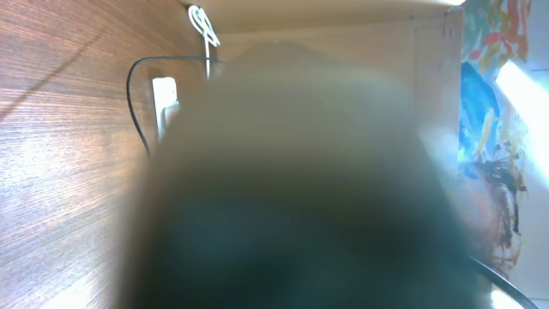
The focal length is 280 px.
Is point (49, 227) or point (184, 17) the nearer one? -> point (49, 227)
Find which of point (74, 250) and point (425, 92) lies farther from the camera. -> point (425, 92)
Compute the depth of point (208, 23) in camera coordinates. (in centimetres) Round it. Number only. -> 79
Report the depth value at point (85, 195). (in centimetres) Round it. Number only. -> 36
